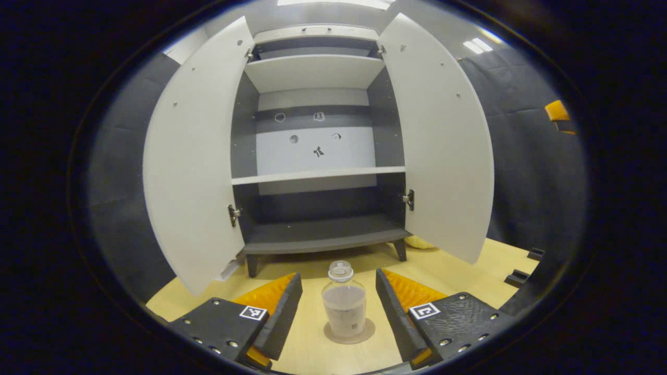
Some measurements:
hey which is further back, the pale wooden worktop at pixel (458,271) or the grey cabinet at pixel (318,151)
The grey cabinet is the more distant one.
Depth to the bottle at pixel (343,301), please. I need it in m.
That's 0.168 metres.
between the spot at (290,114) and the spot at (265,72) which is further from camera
The spot at (290,114), I'd say.
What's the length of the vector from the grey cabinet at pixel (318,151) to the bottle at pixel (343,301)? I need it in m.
Somewhere around 0.589 metres.
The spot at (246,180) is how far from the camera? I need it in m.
That's 0.370 metres.
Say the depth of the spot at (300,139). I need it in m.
Roughly 0.630 metres from the viewpoint.
